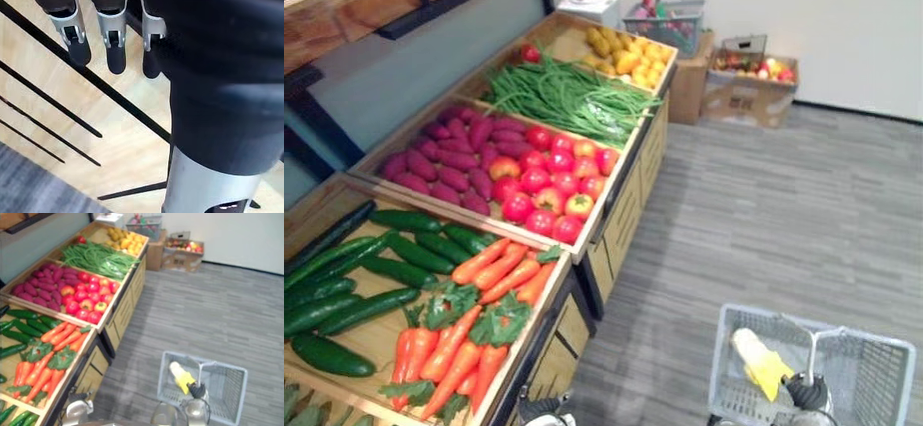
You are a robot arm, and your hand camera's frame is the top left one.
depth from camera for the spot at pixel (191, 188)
7.3 cm from the camera.
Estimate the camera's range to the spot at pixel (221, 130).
Maybe 6.0 cm.
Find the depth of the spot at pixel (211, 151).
6.4 cm, roughly.
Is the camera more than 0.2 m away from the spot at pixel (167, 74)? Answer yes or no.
no
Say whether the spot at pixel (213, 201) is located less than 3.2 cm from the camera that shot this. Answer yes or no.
no
